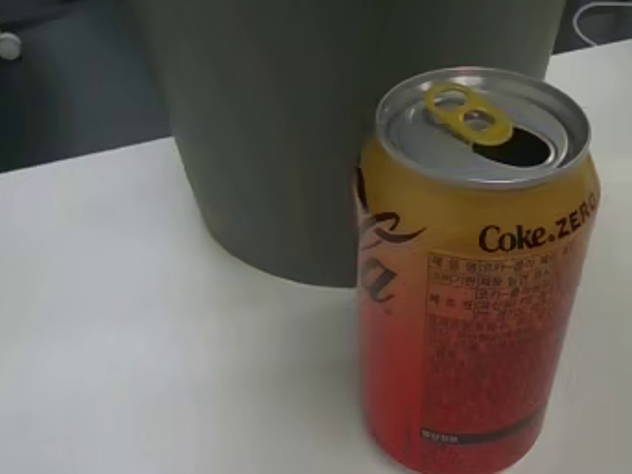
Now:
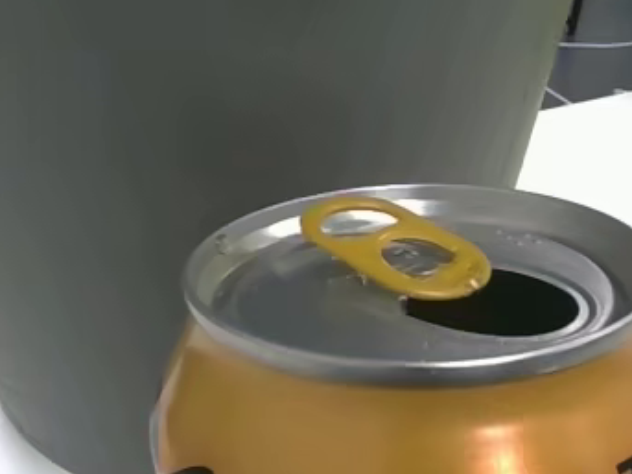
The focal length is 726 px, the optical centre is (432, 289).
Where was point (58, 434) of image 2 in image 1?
[251, 241]
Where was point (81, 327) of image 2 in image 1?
[285, 156]
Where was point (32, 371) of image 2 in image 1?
[246, 192]
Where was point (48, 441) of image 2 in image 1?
[243, 248]
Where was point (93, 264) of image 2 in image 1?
[300, 113]
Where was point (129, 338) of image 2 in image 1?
[312, 163]
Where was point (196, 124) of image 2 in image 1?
[368, 29]
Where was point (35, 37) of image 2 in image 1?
out of view
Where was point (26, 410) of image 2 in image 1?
[233, 225]
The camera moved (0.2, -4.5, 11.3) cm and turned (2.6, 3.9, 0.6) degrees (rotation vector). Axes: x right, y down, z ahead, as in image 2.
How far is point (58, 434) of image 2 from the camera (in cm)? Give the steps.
Match in image 1: (251, 241)
Lens distortion: small
Corrected for the turn = (251, 241) rotated by (-2.6, -3.9, -0.6) degrees = (198, 276)
Disparity in y = 276 - 434 = -158 px
Pixels from centre = 276 - 289 = -13 px
Depth = (focal length * move down - pixels from centre * move ahead) / disparity = (726 * (-4.5) - (-13) * 11.3) / (-158) = (-3267 - (-146.9)) / (-158) = -3120.1 / (-158) = 19.7 cm
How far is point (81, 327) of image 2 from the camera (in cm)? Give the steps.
Match in image 1: (285, 156)
Lens distortion: small
Corrected for the turn = (285, 156) rotated by (-2.6, -3.9, -0.6) degrees = (233, 190)
Disparity in x = 233 - 81 = 152 px
Pixels from centre = 233 - 432 = -199 px
Depth = (focal length * move right - pixels from centre * move ahead) / disparity = (726 * 0.2 - (-199) * 11.3) / 152 = (145.2 - (-2248.7)) / 152 = 2393.9 / 152 = 15.7 cm
